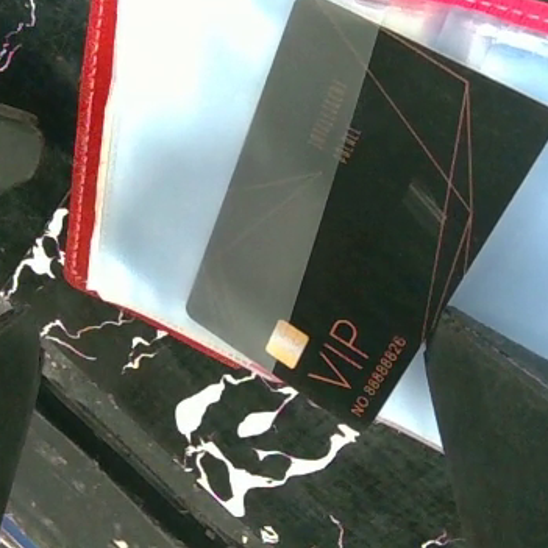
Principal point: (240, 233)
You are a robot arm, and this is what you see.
**Question:** Roughly where is the dark VIP card relative to the camera, in meters? Use x right, y down, z forward for the axes and give x, y, z.
**Answer:** [0.030, -0.017, 0.132]

